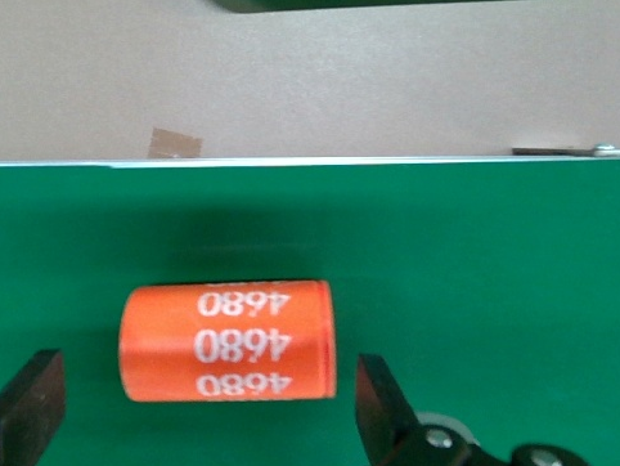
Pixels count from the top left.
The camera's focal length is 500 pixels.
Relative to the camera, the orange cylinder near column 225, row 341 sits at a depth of 18 centimetres.
